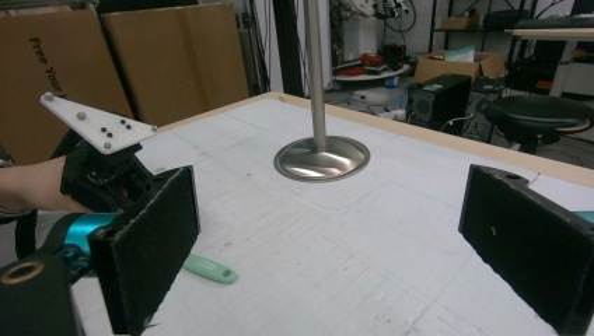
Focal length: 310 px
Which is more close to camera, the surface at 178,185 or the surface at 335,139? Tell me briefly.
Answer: I'd say the surface at 178,185.
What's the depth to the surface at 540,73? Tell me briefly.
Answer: Maybe 235.5 cm.
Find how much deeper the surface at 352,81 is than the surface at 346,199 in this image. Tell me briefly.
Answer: I'd say 282.4 cm.
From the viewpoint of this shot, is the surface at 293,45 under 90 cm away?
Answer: nope
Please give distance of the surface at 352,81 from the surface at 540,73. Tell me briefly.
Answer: Roughly 156.7 cm in a straight line.
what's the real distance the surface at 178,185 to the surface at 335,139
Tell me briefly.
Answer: It's about 43.3 cm.
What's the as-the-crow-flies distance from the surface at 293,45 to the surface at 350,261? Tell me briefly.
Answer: ~134.1 cm
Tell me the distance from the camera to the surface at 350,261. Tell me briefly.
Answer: 28.5 cm, roughly.
